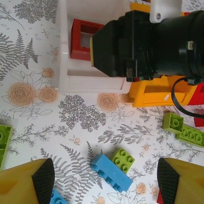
required fingertip move to reach the blue brick at <110, 172>:
Right by 0.009 metres, down by 0.139 metres and forward by 0.124 metres
closest to claw, the green two-by-two brick at <123, 159> or the yellow-orange bin at <156, 93>:
The green two-by-two brick
